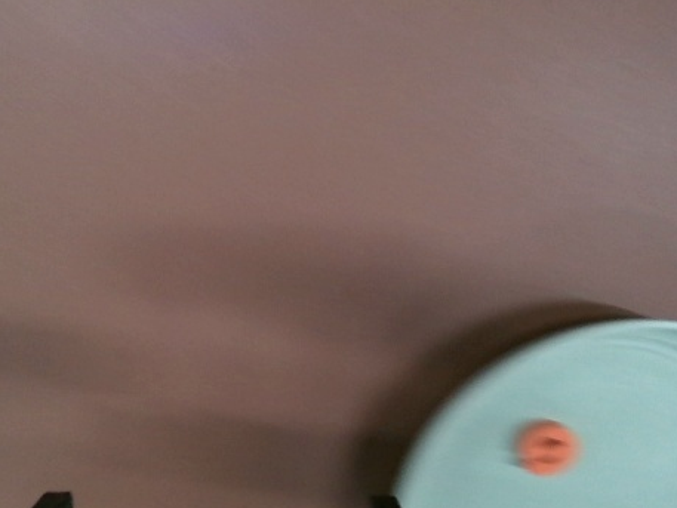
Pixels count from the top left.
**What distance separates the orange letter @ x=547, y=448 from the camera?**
27 centimetres

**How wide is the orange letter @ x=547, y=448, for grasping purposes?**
3 centimetres

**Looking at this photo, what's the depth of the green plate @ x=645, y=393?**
26 centimetres

